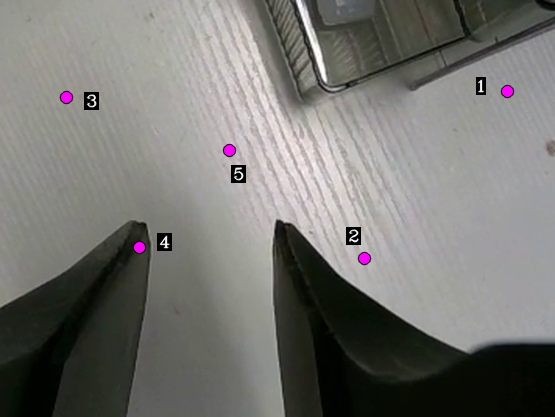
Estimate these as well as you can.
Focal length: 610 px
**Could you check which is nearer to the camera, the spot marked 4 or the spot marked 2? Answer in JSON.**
{"result": "spot marked 4"}

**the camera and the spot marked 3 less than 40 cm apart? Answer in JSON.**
{"result": true}

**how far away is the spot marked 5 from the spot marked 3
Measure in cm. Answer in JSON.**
{"result_cm": 7.5}

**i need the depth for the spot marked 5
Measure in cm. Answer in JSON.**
{"result_cm": 26.5}

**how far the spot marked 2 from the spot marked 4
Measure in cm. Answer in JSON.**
{"result_cm": 15.3}

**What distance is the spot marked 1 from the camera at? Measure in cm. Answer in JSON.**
{"result_cm": 27.4}

